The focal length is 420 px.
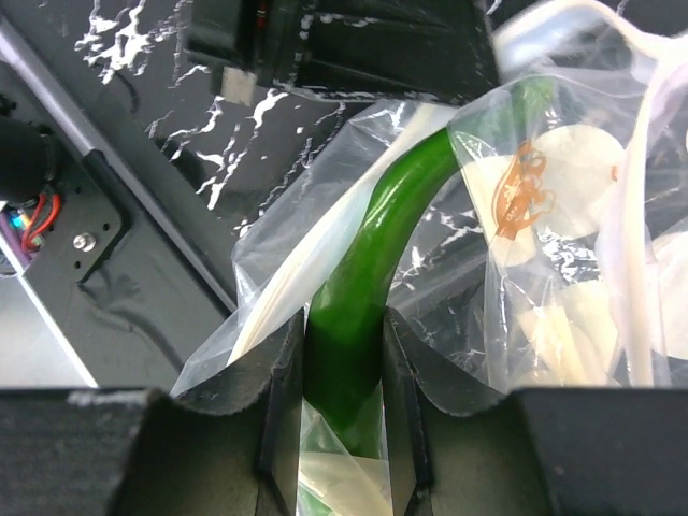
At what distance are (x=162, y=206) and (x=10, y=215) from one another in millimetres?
161

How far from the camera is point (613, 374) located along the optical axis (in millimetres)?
198

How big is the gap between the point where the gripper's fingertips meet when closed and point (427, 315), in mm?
105

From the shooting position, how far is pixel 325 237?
130 millimetres

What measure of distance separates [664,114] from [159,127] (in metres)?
0.309

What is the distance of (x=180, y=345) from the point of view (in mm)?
295

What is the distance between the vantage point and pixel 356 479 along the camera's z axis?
0.434 feet

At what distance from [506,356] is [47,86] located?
0.393m

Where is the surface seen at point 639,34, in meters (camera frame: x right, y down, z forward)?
(0.142, -0.111, 0.203)

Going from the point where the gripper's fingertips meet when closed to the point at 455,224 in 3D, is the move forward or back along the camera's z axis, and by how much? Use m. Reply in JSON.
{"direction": "forward", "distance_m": 0.088}

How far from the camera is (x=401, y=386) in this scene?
0.269 feet

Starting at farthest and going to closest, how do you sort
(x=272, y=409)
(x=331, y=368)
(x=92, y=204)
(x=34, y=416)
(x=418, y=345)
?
(x=92, y=204)
(x=331, y=368)
(x=418, y=345)
(x=272, y=409)
(x=34, y=416)

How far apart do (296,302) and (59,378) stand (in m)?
0.305

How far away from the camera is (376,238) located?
13.0cm

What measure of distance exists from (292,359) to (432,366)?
0.032 meters

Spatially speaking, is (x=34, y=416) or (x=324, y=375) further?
(x=324, y=375)

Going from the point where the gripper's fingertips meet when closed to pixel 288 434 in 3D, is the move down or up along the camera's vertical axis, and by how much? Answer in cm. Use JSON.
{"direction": "down", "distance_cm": 1.7}

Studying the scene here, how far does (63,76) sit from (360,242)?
1.114ft

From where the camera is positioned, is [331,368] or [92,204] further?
[92,204]

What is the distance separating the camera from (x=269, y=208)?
0.274 m

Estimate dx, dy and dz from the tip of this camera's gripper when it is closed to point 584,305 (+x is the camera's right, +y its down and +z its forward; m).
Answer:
(0.115, 0.001, 0.052)

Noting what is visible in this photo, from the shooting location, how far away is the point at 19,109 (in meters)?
0.337

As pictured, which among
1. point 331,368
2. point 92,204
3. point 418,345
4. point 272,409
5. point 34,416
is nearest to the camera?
point 34,416

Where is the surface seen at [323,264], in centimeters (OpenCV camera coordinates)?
(-0.8, 0.1, 13.2)

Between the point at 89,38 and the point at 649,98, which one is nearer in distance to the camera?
the point at 649,98

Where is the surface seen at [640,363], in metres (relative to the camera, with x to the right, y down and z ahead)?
(0.139, 0.048, 0.198)

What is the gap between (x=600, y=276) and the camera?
0.201m
